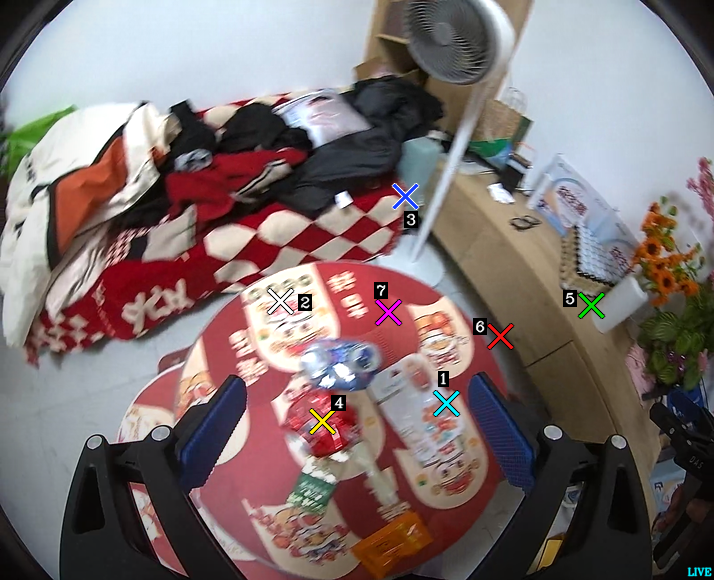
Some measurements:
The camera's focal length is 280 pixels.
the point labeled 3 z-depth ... 906mm
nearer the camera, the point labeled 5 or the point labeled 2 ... the point labeled 2
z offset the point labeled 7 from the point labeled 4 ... 151mm
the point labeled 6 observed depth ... 1038mm
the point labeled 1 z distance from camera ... 422mm
